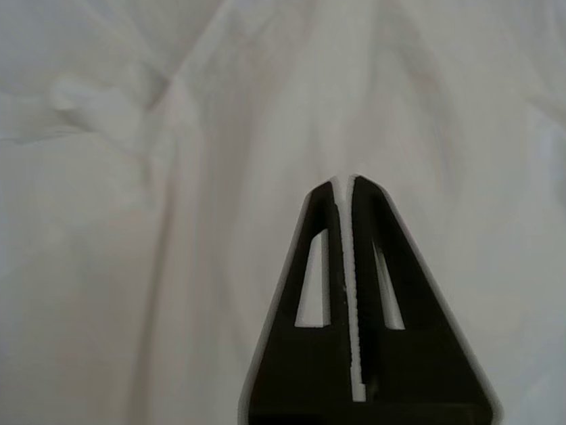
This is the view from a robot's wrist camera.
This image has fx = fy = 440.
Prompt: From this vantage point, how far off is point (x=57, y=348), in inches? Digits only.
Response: 9.8

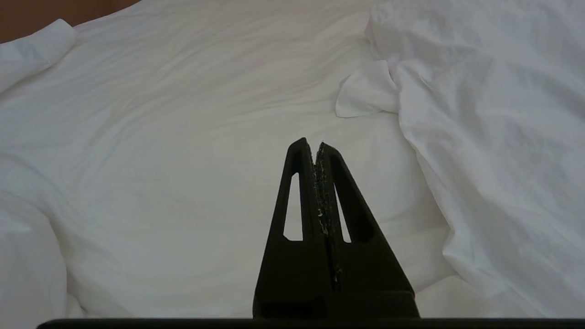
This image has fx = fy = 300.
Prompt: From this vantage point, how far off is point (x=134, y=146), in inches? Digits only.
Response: 14.7

